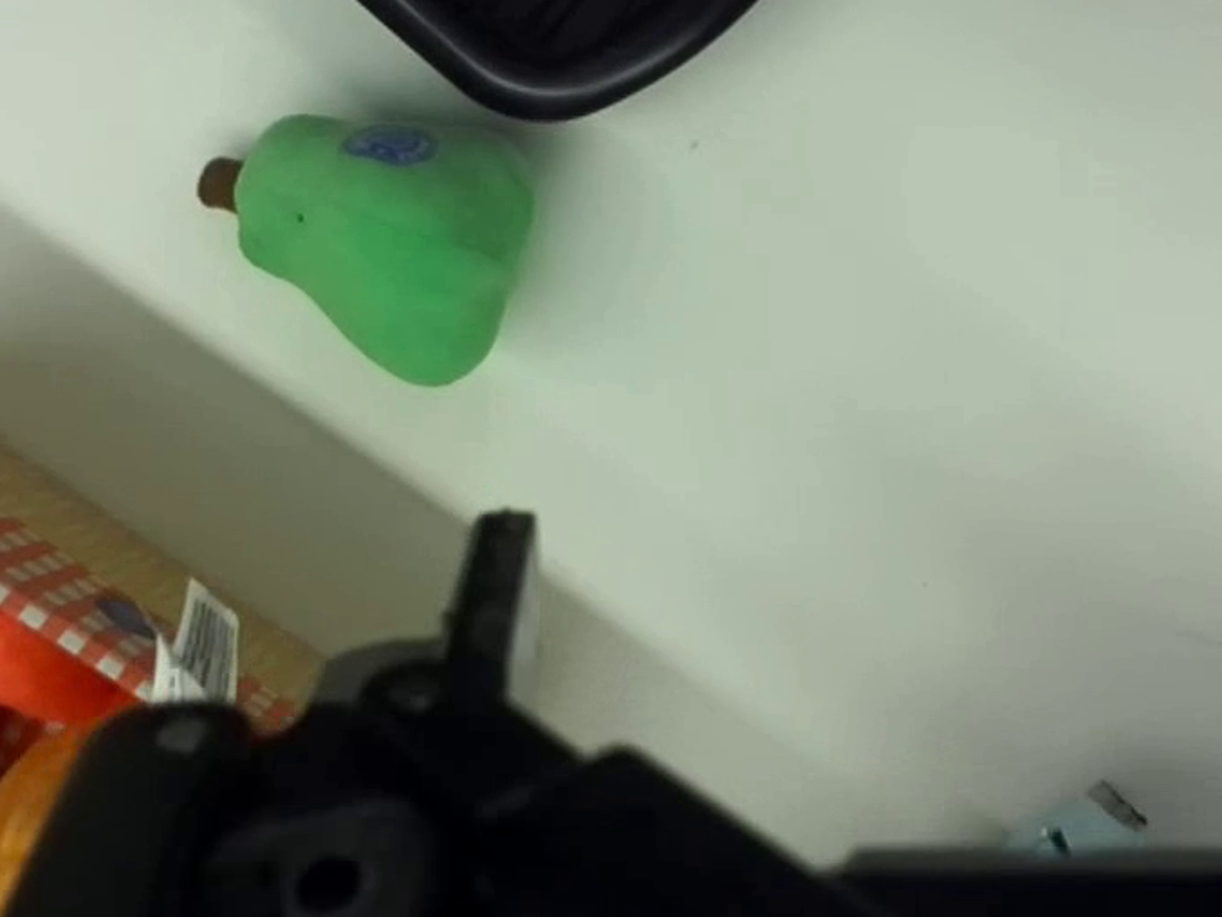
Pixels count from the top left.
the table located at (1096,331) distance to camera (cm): 38
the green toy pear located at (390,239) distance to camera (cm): 33
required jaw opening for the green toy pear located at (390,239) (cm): 8
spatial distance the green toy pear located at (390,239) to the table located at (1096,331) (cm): 20
